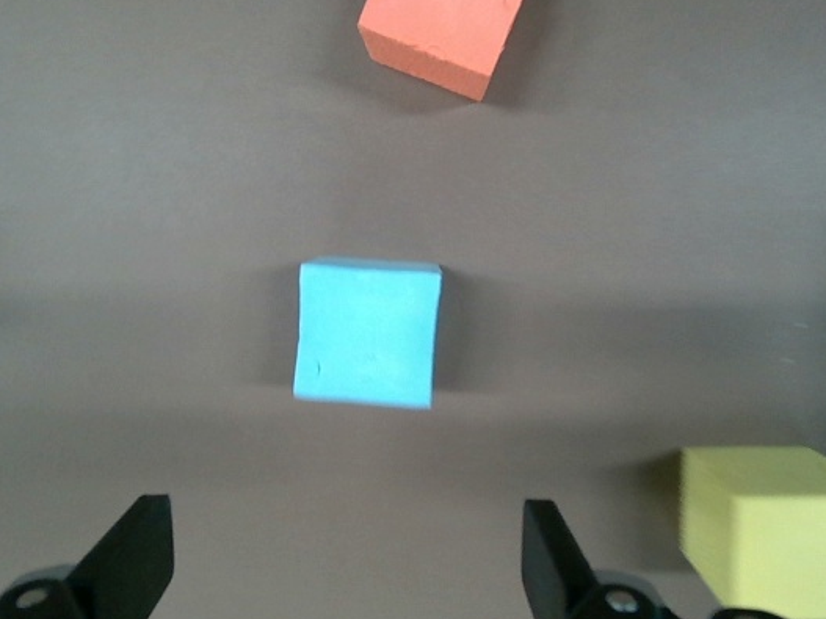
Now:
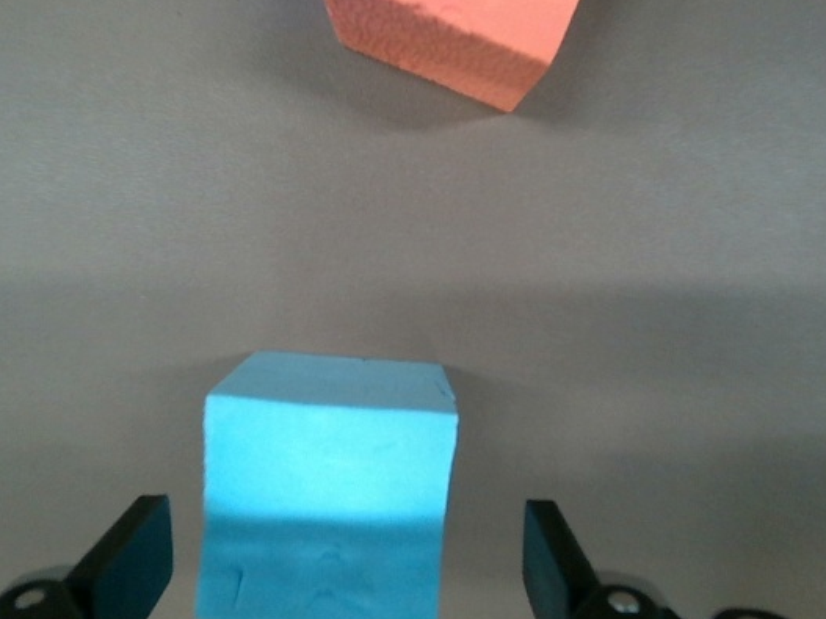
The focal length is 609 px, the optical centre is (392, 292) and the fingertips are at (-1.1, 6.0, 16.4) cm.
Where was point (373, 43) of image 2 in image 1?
[392, 61]
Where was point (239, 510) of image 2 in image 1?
[319, 331]
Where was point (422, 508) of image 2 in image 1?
[421, 330]
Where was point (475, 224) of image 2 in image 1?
[459, 174]
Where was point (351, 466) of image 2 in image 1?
[381, 305]
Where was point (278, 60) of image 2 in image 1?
[333, 71]
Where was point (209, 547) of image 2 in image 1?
[301, 352]
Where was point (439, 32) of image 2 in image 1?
[428, 59]
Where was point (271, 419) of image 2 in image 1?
[337, 277]
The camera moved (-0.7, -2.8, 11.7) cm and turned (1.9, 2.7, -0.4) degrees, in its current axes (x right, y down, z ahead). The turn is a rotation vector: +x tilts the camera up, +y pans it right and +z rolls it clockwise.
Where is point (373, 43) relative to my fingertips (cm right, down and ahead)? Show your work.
Match in image 1: (392, 61)
Lens distortion: small
Corrected for the turn = (392, 61) rotated by (-1.9, -2.7, 0.4) degrees = (365, 84)
Shift in y = 84 - 43 = 41 px
Pixels from centre = 84 - 292 = -208 px
Depth = (focal length × move down - pixels from centre × move ahead) / shift = (609 × (-2.8) - (-208) × 11.7) / 41 = (-1705.2 - (-2433.6)) / 41 = 728.4 / 41 = 17.8 cm
Right of the camera = (x - centre x) × depth / focal length = (373 - 392) × 17.8 / 609 = -0.6 cm
Down from the camera = (y - centre y) × depth / focal length = (43 - 292) × 17.8 / 609 = -7.3 cm
From the fingertips = (right, down, depth) - fingertips = (-0.6, -7.3, 17.8) - (-1.1, 6.0, 16.4) = (0.5, -13.3, 1.4) cm
Is that point where the fingertips would close? no
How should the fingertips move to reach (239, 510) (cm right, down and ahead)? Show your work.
Match in image 1: (319, 331)
Lens distortion: small
Corrected for the turn = (319, 331) rotated by (-1.9, -2.7, 0.4) degrees = (289, 351)
Shift in y = 351 - 510 = -159 px
Pixels from centre = 351 - 292 = 59 px
Depth = (focal length × move down - pixels from centre × move ahead) / shift = (609 × (-2.8) - 59 × 11.7) / (-159) = (-1705.2 - 690.3) / (-159) = -2395.5 / (-159) = 15.1 cm
Right of the camera = (x - centre x) × depth / focal length = (239 - 392) × 15.1 / 609 = -3.8 cm
Down from the camera = (y - centre y) × depth / focal length = (510 - 292) × 15.1 / 609 = 5.4 cm
From the fingertips = (right, down, depth) - fingertips = (-3.8, 5.4, 15.1) - (-1.1, 6.0, 16.4) = (-2.7, -0.6, -1.3) cm
Is that point where the fingertips would close? maybe
